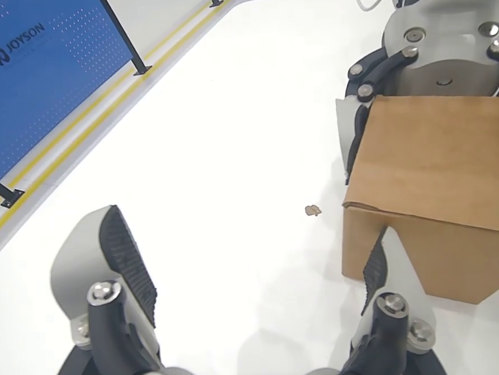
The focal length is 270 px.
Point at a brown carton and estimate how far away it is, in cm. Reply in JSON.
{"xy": [456, 173], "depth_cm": 11.5}
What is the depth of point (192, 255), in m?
0.231
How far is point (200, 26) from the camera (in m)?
2.562
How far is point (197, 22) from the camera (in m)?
2.626
